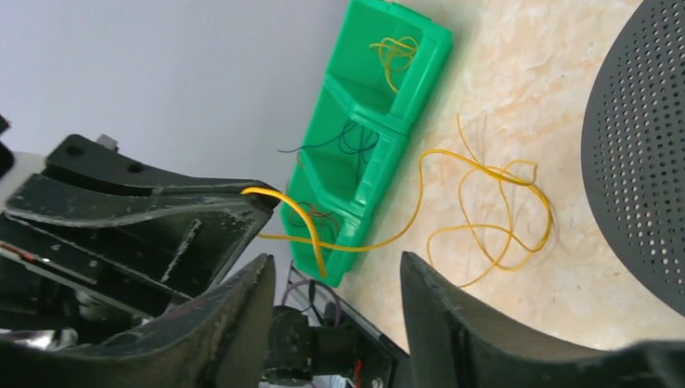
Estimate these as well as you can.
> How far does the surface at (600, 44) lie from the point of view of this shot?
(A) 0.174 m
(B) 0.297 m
(B)
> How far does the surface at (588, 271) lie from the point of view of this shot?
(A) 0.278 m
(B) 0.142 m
(A)
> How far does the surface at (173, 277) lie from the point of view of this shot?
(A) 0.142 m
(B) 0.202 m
(B)
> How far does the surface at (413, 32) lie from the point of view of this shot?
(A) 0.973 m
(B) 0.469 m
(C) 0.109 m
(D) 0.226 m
(B)
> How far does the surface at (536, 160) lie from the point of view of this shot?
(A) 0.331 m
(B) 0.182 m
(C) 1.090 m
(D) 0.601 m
(A)
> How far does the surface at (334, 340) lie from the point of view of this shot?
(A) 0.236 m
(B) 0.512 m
(B)
